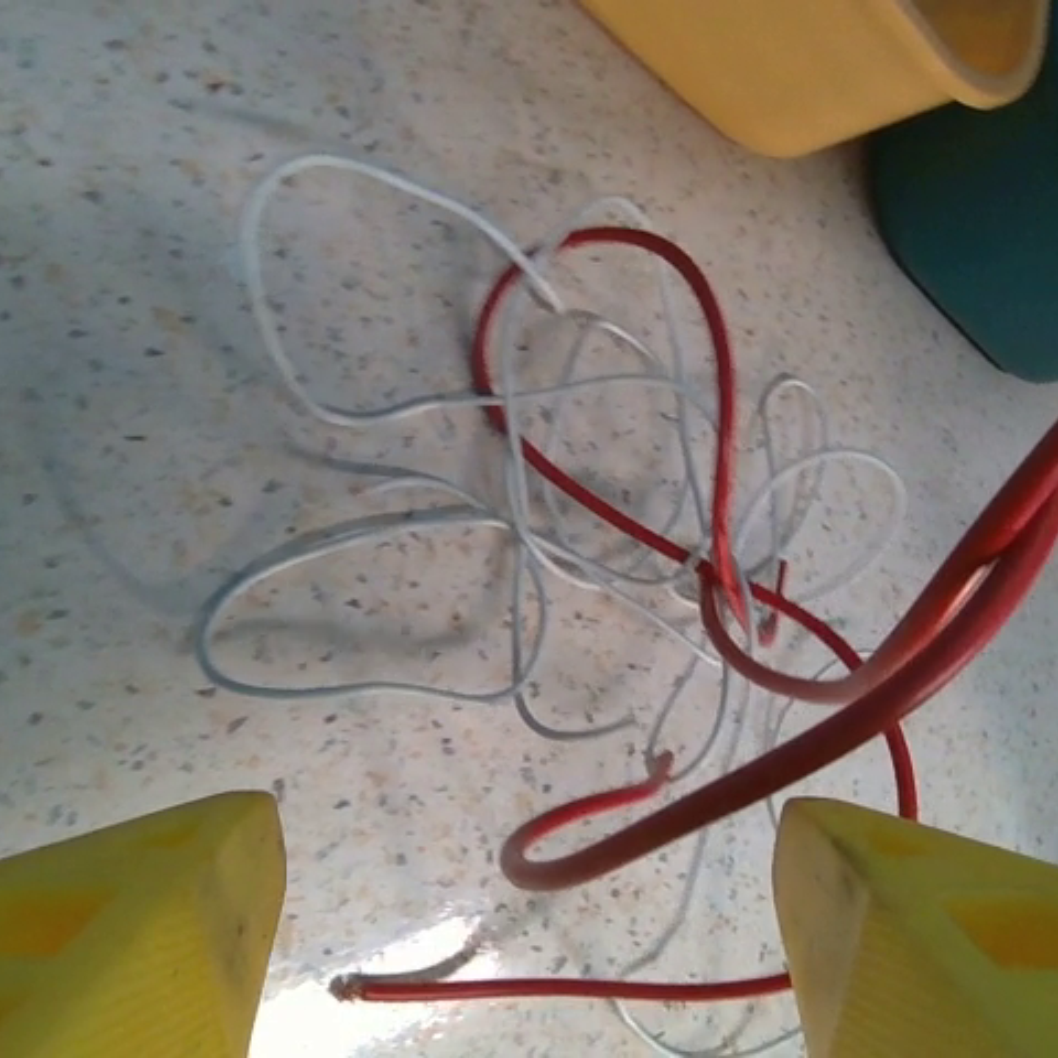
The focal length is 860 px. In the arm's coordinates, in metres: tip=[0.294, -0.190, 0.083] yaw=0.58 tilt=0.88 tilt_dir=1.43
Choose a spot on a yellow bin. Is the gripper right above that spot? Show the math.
Yellow bin: pixel (792, 78)
Going straight down, the gripper lands at: (270, 770)
Gap right in the image ≈ 0.104 m
Gap up in the image ≈ 0.157 m
Image right, in the arm's axes = (cos(yaw), sin(yaw)) = (cos(0.58), sin(0.58)) = (0.836, 0.548)
Image up, in the arm's axes = (-sin(yaw), cos(yaw)) = (-0.548, 0.836)
Move = gap right · image right + gap up · image up = 0.104 · (0.836, 0.548) + 0.157 · (-0.548, 0.836) = (0.001, 0.188) m
New position = tip + move = (0.294, -0.190) + (0.001, 0.188) = (0.295, -0.002) m
Distance to move = √(0.001² + 0.188²) = 0.188 m
Lined up (within 0.02 m)? 0.188 ≥ 0.02, so no
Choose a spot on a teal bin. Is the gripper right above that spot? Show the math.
Teal bin: pixel (997, 219)
Going straight down, the gripper lands at: (270, 770)
Gap right in the image ≈ 0.199 m
Gap up in the image ≈ 0.150 m
Image right, in the arm's axes = (cos(yaw), sin(yaw)) = (cos(0.58), sin(0.58)) = (0.836, 0.548)
Image up, in the arm's axes = (-sin(yaw), cos(yaw)) = (-0.548, 0.836)
Move = gap right · image right + gap up · image up = 0.199 · (0.836, 0.548) + 0.150 · (-0.548, 0.836) = (0.084, 0.234) m
New position = tip + move = (0.294, -0.190) + (0.084, 0.234) = (0.378, 0.044) m
Distance to move = √(0.084² + 0.234²) = 0.249 m
Lined up (within 0.02 m)? 0.249 ≥ 0.02, so no
